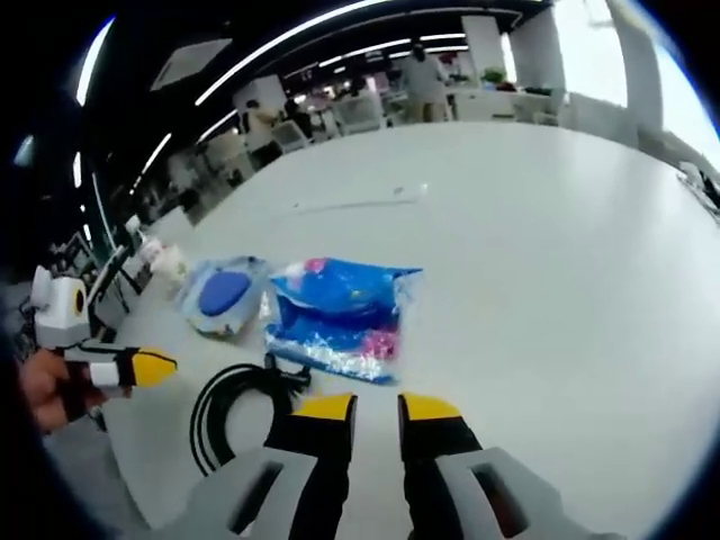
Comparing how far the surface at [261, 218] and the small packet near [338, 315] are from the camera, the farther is the surface at [261, 218].
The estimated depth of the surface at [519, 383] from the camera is 128 millimetres.
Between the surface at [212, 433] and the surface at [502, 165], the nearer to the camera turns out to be the surface at [212, 433].
